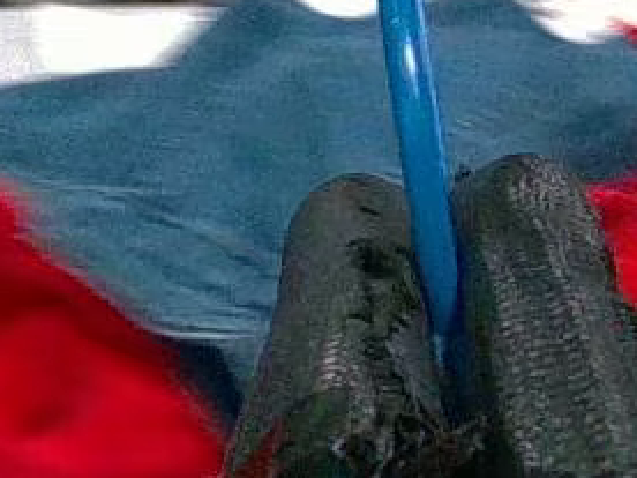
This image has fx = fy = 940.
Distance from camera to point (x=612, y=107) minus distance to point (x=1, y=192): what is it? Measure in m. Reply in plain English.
0.098 metres behind.
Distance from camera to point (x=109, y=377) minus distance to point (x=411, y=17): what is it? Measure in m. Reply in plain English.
0.175 metres behind.
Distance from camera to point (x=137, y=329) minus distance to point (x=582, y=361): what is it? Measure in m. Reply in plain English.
0.204 metres behind.
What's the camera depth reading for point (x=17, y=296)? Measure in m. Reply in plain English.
About 0.267 metres.
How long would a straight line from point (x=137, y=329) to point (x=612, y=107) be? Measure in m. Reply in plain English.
approx 0.209 metres
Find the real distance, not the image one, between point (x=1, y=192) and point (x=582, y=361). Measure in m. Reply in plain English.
My estimate is 0.233 metres.
